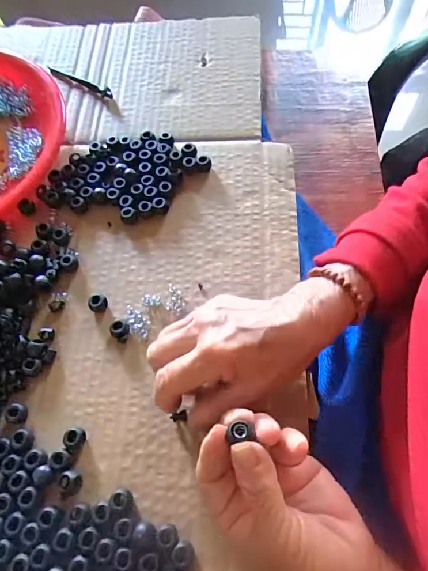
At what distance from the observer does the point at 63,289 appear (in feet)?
1.15

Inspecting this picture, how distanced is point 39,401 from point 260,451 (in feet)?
0.60

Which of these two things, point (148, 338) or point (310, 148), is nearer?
point (148, 338)

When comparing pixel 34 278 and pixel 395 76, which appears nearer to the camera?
pixel 34 278

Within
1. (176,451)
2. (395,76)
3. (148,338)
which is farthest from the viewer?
(395,76)

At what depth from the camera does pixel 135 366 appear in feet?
1.05

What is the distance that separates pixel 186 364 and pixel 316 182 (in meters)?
0.25

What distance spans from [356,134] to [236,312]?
288mm

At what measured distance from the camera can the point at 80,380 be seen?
0.32m

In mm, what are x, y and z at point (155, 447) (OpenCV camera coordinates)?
(-43, 118, 293)

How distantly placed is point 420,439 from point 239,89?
1.247 feet

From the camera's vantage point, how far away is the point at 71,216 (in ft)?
1.25

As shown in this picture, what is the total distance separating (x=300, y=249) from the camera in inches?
14.16

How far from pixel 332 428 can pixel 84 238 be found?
0.27 m

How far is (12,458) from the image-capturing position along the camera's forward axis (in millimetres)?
285

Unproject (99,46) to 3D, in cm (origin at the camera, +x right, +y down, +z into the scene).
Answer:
(-13.4, -27.9, 48.0)

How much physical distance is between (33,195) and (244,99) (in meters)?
0.24

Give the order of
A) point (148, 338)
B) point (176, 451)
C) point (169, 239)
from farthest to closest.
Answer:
point (169, 239), point (148, 338), point (176, 451)

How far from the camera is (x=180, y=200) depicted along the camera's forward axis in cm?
38.4

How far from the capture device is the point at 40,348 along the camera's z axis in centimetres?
32.3

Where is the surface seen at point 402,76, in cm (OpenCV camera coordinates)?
(25.7, -28.3, 55.4)

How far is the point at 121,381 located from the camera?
12.50 inches

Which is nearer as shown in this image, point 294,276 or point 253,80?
point 294,276
